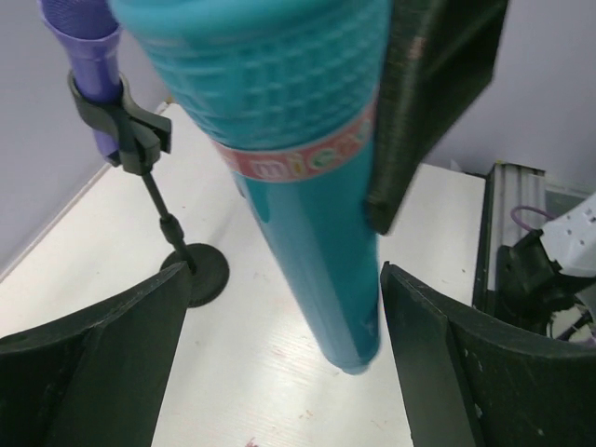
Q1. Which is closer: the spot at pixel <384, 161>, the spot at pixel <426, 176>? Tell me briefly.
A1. The nearer one is the spot at pixel <384, 161>.

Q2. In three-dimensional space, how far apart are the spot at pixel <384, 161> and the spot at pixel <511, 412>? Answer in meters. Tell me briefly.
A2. Around 0.054 m.

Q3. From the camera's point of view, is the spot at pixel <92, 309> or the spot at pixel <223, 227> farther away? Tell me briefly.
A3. That would be the spot at pixel <223, 227>.

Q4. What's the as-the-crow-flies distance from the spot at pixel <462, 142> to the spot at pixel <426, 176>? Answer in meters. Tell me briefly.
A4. Somewhere around 0.103 m.

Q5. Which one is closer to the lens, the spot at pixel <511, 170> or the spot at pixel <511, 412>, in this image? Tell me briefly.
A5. That's the spot at pixel <511, 412>.

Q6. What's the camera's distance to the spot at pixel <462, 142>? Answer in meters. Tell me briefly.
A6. It's 0.716 m away.

